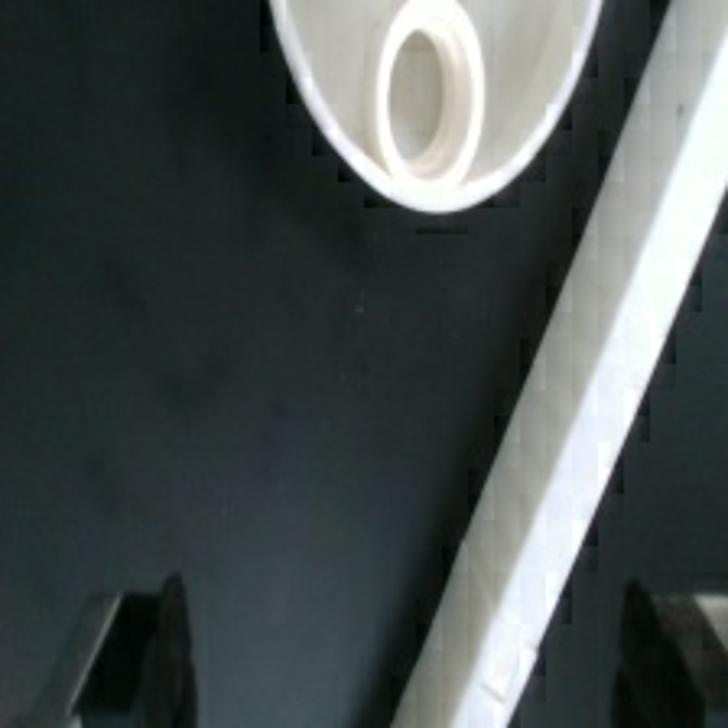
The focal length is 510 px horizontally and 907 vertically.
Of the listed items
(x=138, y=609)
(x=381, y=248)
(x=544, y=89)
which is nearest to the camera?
(x=138, y=609)

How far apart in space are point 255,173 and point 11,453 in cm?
9.6

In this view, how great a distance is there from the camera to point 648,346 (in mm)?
176

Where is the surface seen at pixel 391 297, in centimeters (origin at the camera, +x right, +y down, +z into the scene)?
(0.8, -1.3, 18.8)

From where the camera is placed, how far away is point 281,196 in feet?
0.569

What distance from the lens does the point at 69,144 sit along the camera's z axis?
0.158 metres

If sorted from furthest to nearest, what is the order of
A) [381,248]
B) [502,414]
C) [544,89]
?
1. [502,414]
2. [381,248]
3. [544,89]

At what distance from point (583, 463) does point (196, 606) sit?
0.143 metres

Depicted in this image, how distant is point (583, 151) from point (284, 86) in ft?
0.364

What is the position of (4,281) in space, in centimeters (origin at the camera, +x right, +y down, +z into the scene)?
(-11.4, -1.4, 16.1)

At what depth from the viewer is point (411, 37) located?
16.6 centimetres

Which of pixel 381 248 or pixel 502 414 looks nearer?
pixel 381 248

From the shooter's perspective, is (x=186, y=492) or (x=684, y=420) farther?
(x=684, y=420)

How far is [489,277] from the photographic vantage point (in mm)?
194

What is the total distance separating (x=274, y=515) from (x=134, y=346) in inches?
2.34

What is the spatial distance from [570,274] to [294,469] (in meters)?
0.114

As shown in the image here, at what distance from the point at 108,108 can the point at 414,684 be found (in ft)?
0.537

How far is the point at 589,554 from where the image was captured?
0.742 feet

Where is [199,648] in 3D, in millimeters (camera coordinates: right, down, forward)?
(-65, 62, 196)

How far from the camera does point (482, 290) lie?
0.194 meters

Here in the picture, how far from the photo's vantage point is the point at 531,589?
18.4 centimetres

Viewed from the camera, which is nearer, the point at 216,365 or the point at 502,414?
the point at 216,365

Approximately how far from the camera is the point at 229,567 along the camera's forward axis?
193 mm
